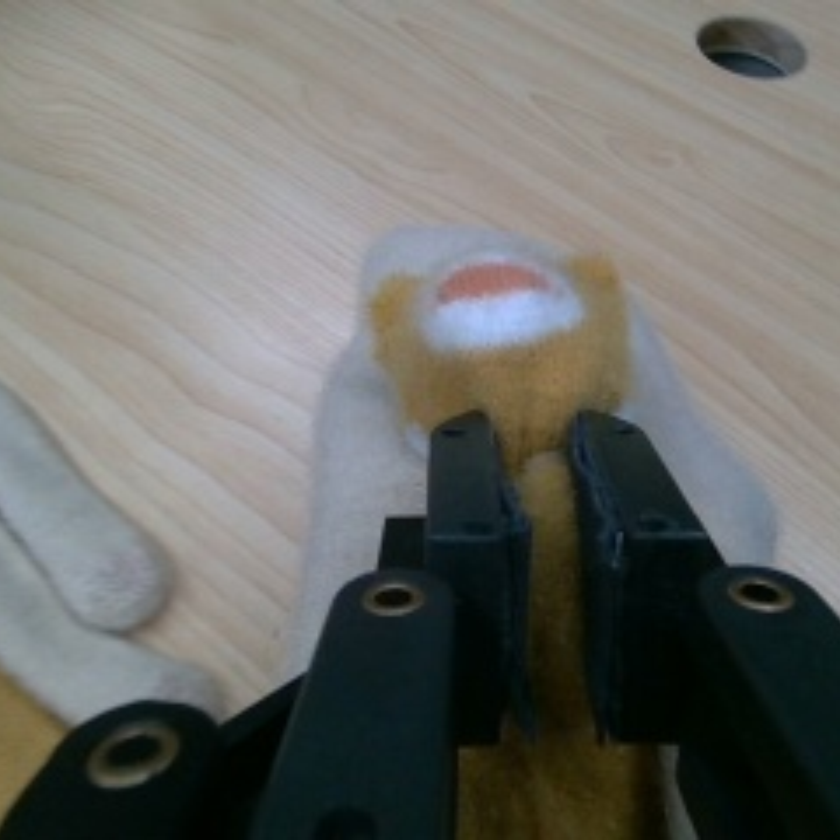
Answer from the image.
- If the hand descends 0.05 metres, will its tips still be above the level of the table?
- yes
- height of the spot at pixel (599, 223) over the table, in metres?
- about 0.000 metres
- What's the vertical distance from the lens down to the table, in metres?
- about 0.188 metres
